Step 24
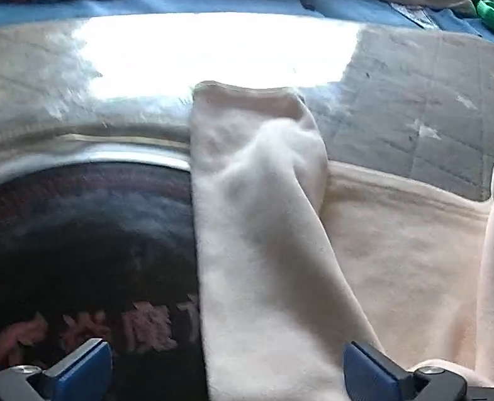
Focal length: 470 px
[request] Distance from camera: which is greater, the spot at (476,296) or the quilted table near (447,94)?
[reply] The quilted table near (447,94)
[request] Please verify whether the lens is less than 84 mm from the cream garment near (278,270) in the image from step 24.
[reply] No
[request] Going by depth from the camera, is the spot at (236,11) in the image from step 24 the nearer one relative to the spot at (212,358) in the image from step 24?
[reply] No
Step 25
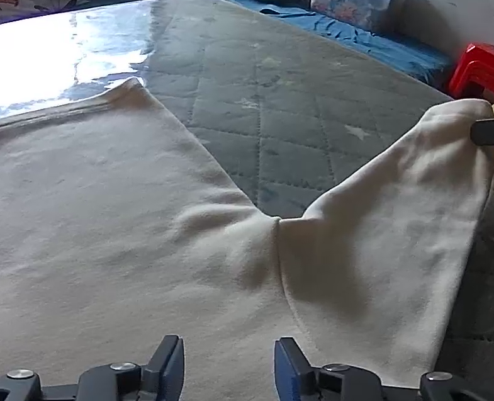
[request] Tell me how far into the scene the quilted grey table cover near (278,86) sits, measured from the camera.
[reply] 448 mm
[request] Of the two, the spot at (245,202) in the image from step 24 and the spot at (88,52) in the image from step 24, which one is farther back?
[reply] The spot at (88,52) in the image from step 24
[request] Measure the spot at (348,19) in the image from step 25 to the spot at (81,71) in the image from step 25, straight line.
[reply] 1908 mm
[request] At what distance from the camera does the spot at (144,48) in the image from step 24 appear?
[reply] 376 mm
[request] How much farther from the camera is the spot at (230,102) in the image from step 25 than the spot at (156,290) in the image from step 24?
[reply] 199 mm
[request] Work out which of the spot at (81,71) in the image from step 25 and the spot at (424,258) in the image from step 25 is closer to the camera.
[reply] The spot at (424,258) in the image from step 25
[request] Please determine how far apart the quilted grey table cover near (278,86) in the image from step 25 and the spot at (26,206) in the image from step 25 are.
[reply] 278 mm
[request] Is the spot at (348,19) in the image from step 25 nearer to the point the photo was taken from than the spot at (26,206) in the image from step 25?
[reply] No
